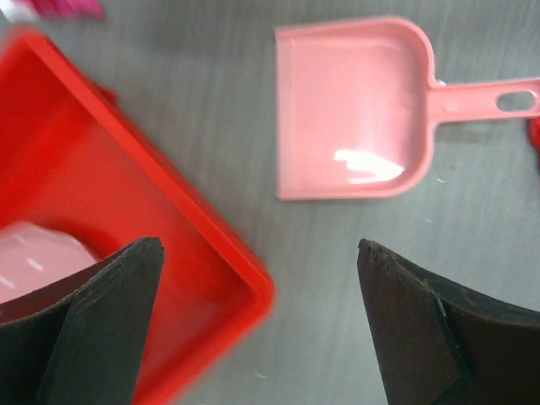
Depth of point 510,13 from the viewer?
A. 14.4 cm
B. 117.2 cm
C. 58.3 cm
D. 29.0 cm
D. 29.0 cm
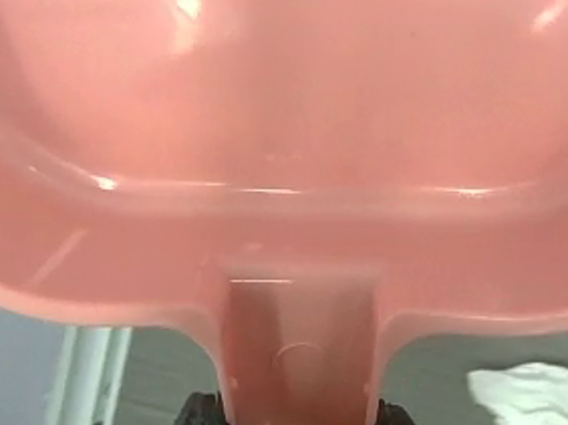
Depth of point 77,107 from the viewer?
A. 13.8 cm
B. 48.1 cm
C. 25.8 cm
A. 13.8 cm
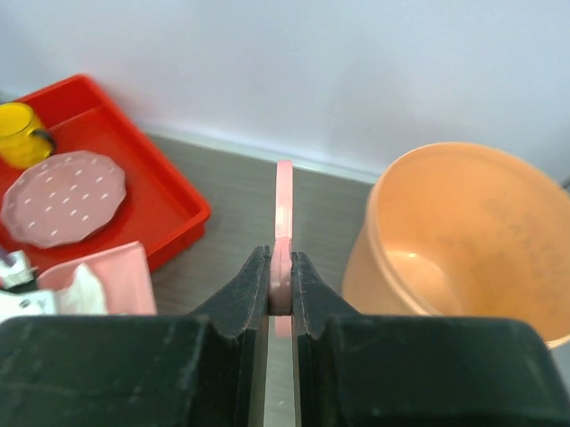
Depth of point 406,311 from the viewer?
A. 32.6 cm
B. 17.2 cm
A. 32.6 cm
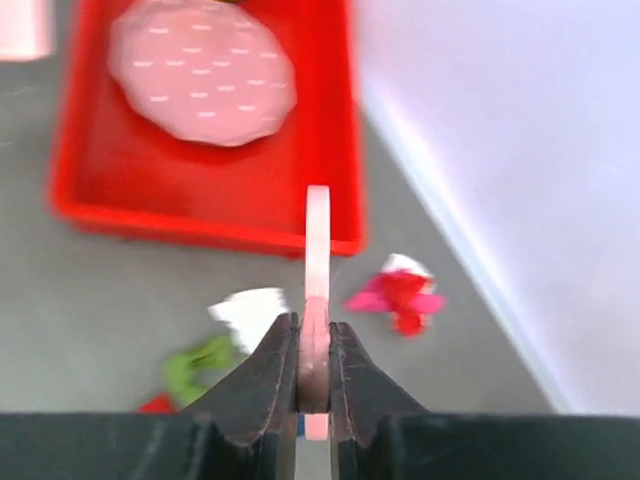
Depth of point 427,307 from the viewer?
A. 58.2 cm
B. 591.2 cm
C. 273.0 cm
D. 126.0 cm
A. 58.2 cm
